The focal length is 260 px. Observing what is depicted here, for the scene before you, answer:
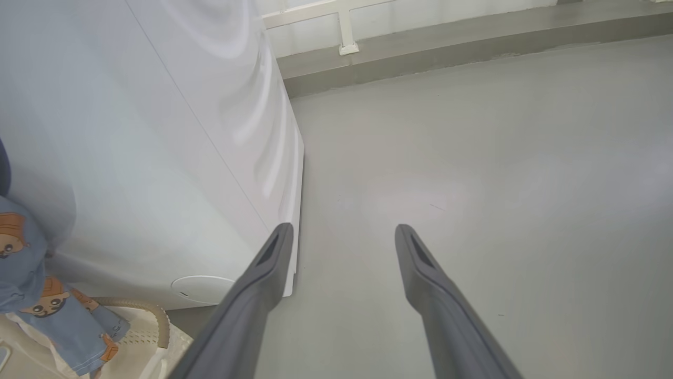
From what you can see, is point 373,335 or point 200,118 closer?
point 200,118

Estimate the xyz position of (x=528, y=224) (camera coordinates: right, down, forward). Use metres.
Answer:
(0.348, 0.026, 0.458)

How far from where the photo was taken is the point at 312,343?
39.7 cm

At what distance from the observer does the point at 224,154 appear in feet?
0.888

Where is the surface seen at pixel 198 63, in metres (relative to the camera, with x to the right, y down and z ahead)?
(-0.131, -0.140, 0.244)

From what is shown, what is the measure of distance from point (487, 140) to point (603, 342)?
1.503 ft

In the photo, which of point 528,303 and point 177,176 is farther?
point 528,303

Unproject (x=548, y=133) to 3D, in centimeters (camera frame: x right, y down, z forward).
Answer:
(50.6, -18.1, 59.8)

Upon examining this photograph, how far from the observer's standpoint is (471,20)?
96.4cm

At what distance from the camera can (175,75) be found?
0.682 feet

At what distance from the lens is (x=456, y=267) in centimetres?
43.3

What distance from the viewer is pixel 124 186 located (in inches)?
8.84

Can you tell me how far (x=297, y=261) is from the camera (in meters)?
0.498

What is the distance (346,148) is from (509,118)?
1.411ft

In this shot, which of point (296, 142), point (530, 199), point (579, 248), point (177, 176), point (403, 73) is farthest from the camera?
point (403, 73)

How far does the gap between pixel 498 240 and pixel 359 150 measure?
0.390 metres

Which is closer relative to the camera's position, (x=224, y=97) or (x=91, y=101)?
(x=91, y=101)

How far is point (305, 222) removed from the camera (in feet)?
1.828

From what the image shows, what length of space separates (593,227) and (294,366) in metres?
0.548

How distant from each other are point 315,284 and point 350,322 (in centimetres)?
9.2

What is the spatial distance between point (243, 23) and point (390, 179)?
40.1cm

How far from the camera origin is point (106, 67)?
0.503 ft

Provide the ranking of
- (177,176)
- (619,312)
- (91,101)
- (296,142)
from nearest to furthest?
(91,101), (177,176), (619,312), (296,142)
